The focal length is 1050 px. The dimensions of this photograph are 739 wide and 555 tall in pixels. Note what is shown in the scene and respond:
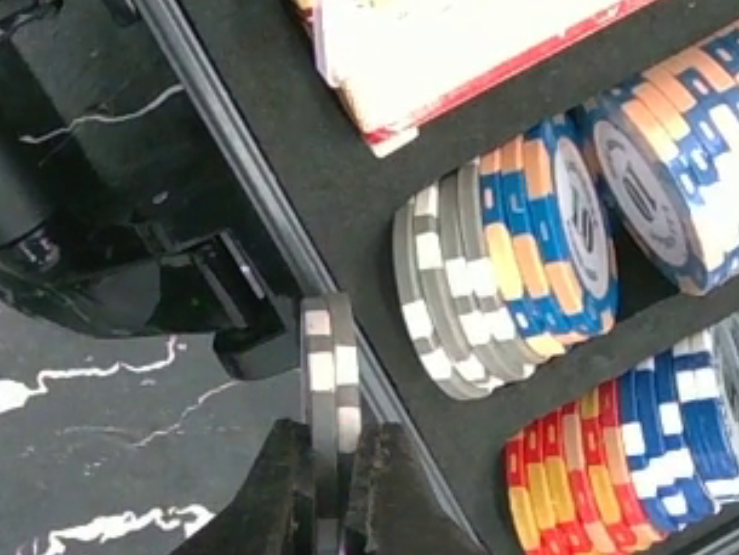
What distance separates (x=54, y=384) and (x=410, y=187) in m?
0.099

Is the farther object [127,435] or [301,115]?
[127,435]

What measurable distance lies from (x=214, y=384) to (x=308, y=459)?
0.359 ft

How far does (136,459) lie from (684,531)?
11.9 centimetres

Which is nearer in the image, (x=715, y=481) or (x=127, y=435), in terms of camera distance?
(x=715, y=481)

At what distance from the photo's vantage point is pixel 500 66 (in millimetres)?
150

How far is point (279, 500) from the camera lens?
107 millimetres

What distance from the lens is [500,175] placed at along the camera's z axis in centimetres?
16.3

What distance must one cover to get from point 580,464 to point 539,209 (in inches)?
2.07

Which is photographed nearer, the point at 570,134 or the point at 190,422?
the point at 570,134

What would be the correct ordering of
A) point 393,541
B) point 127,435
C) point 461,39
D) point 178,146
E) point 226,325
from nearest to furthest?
point 393,541 → point 461,39 → point 226,325 → point 178,146 → point 127,435

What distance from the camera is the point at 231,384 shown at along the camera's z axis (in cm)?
23.1

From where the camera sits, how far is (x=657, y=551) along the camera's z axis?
0.213m

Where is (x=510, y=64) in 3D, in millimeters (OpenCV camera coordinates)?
(20, -30, 151)

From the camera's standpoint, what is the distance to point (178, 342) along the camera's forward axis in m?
0.224

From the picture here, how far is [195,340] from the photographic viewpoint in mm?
224

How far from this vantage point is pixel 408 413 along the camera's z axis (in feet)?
0.597

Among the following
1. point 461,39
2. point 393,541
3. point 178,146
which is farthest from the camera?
point 178,146

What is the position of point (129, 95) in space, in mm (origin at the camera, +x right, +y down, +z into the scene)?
(-45, -34, 200)

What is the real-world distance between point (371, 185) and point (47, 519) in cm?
12.2

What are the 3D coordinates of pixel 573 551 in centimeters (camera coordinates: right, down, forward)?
(3.7, 5.0, 19.0)

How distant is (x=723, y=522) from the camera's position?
214mm
